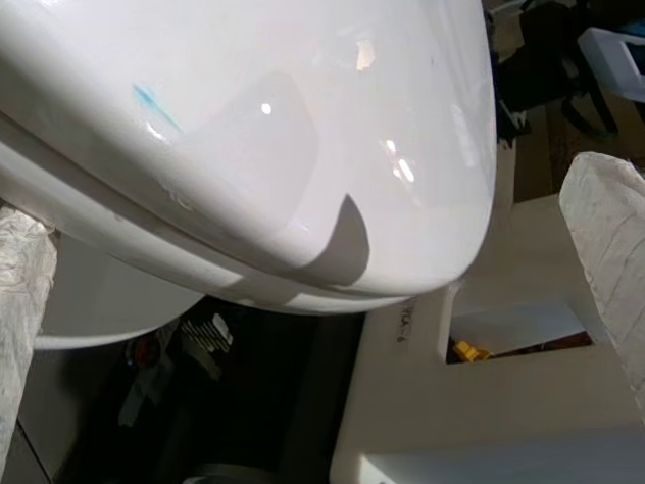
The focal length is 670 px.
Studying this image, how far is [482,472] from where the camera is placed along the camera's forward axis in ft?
1.173

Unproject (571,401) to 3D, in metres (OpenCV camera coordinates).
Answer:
(0.115, 0.075, 0.327)

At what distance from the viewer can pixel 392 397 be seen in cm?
38.1

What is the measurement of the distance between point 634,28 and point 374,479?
0.433m

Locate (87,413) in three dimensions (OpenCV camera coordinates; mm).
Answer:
(-169, 122, 462)

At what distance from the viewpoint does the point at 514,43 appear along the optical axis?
621 millimetres

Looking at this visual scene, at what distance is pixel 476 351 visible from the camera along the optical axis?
44.0cm

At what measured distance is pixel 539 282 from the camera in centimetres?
39.9

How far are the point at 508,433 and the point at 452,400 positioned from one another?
1.35 inches

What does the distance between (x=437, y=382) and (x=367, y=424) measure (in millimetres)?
45

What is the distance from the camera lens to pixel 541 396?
0.336 m

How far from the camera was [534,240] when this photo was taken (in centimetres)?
41.9

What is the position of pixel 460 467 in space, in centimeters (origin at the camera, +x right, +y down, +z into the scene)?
(7.0, 11.6, 35.7)

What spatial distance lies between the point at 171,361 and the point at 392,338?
22.5 centimetres

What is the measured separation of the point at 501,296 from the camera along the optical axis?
0.405 metres

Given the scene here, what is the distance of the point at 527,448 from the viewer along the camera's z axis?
1.100 ft
